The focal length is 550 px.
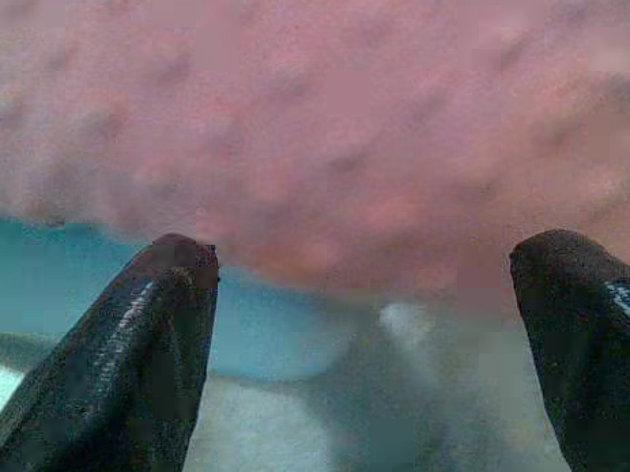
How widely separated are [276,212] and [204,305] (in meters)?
0.035

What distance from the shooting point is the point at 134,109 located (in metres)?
0.125

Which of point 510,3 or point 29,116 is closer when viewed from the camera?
point 510,3

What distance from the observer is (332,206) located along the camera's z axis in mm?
118

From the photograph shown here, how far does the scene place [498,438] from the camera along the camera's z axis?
41.9 centimetres

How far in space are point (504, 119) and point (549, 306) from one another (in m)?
0.041

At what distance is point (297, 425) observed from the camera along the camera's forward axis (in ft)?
1.481

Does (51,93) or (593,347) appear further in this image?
(51,93)

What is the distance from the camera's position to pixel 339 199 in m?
0.117

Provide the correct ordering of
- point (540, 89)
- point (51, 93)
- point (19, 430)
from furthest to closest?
1. point (51, 93)
2. point (540, 89)
3. point (19, 430)

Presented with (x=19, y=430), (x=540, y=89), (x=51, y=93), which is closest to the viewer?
(x=19, y=430)

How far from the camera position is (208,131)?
121mm

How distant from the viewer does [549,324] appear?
0.288 ft

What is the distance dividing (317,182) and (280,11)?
38mm

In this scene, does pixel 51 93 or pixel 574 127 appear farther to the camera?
pixel 51 93

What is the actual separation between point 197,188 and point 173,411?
0.196 ft

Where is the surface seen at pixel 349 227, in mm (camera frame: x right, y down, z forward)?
(7, -2, 119)

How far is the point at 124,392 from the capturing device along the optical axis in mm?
62

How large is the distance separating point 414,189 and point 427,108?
0.017 metres

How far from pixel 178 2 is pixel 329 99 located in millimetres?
42

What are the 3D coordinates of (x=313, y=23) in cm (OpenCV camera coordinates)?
(0.0, -4.5, 11.5)

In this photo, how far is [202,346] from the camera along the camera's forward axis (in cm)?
9.2

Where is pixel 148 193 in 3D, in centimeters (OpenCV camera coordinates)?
(-3.8, -1.0, 12.8)
